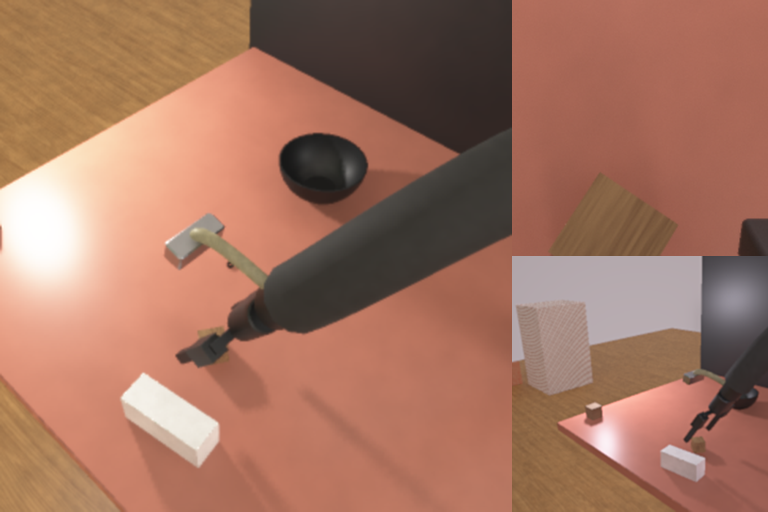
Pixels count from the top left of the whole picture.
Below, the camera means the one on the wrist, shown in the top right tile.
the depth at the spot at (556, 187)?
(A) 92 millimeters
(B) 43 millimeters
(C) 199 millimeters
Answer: (C) 199 millimeters
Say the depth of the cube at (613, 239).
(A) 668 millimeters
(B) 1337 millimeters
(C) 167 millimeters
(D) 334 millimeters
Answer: (C) 167 millimeters
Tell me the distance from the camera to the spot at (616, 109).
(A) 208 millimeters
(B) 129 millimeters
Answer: (A) 208 millimeters
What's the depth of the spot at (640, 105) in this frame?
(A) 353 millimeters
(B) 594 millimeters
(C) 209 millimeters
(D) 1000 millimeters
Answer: (C) 209 millimeters
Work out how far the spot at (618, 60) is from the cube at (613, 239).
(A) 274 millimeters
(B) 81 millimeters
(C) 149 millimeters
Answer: (B) 81 millimeters
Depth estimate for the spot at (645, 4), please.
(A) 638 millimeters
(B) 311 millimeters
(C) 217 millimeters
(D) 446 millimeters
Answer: (C) 217 millimeters
